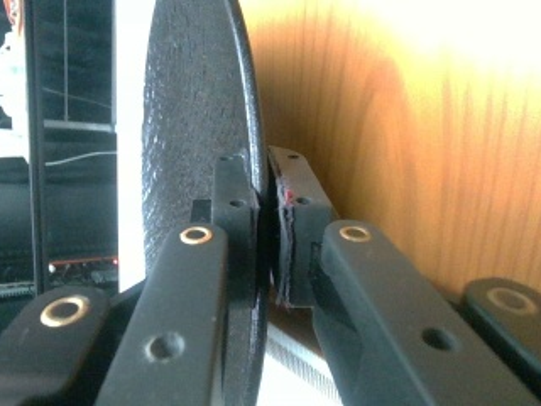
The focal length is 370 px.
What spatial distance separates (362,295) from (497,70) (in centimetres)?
9.1

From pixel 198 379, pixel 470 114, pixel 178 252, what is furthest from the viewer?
pixel 470 114

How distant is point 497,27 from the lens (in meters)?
0.115

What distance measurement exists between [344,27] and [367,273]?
0.411ft

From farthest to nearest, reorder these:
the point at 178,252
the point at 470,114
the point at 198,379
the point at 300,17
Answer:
1. the point at 300,17
2. the point at 470,114
3. the point at 178,252
4. the point at 198,379

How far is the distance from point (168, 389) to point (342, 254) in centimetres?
4.2

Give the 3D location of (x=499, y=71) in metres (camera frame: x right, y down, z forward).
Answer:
(0.067, -0.039, 0.115)

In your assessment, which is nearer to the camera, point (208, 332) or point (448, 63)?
point (208, 332)

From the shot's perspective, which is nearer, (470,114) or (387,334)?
(387,334)

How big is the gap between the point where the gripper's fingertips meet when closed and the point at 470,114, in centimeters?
7.3

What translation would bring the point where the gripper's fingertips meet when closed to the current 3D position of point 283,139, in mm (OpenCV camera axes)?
(12, -28, 85)

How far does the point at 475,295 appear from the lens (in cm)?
6.7

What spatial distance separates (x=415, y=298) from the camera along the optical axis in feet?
0.209

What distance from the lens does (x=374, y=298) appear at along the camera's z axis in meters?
0.063

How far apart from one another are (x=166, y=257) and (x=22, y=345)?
0.091 feet

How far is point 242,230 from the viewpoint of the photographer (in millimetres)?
86

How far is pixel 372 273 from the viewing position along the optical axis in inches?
2.74

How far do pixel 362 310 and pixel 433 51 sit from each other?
0.103m

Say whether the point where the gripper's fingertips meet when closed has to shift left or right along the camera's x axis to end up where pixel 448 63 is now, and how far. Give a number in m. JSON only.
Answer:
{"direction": "right", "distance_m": 0.064}

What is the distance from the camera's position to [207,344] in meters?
0.053

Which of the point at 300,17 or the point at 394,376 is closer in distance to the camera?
the point at 394,376

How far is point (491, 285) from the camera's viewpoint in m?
0.070

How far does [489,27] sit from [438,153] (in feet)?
0.129

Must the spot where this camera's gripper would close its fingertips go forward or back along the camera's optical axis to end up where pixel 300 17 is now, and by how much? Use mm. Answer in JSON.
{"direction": "forward", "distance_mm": 71}

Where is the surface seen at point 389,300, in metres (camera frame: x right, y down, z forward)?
(0.020, 0.016, 0.063)

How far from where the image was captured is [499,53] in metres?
0.114

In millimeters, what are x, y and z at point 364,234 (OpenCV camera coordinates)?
(20, 7, 82)
